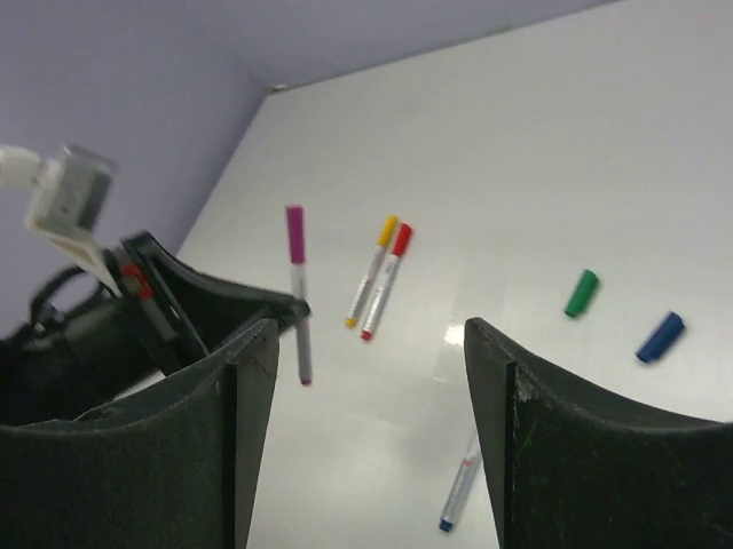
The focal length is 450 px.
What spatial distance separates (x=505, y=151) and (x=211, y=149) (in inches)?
23.04

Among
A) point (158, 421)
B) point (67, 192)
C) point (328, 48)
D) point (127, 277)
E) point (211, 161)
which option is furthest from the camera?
point (211, 161)

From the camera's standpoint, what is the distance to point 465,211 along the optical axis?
0.489 metres

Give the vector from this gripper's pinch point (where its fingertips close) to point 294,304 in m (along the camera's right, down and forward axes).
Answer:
(-0.054, 0.001, 0.166)

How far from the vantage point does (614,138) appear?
43.7 centimetres

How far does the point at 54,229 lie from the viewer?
0.210 metres

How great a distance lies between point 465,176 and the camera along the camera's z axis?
514 millimetres

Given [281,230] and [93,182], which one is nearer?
[93,182]

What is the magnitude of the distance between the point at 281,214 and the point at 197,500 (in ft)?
1.999

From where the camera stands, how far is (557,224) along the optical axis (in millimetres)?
424

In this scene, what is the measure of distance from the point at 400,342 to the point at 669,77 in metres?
0.375

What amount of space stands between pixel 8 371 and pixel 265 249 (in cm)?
42.6

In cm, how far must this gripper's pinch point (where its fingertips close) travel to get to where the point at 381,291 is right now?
33.4

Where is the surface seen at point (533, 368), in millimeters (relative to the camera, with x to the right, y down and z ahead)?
(35, 19, 98)

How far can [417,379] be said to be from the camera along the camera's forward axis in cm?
41.8

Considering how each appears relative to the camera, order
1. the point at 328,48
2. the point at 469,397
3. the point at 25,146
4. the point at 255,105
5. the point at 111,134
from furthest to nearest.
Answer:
the point at 255,105
the point at 328,48
the point at 111,134
the point at 25,146
the point at 469,397

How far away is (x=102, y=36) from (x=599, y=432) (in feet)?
2.833

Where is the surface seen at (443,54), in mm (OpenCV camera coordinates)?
(103, -334, 658)

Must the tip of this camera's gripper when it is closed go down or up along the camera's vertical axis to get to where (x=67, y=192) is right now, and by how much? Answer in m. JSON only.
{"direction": "up", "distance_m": 0.057}

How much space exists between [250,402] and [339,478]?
32.8 cm

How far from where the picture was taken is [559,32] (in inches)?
21.78

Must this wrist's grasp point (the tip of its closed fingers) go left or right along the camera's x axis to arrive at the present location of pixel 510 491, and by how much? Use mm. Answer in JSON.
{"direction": "right", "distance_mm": 32}

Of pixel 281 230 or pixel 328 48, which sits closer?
pixel 281 230

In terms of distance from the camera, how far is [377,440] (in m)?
0.408

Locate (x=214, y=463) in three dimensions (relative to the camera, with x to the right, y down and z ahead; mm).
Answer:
(-32, 37, 90)

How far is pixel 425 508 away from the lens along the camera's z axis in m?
0.357

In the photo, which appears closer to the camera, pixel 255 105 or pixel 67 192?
pixel 67 192
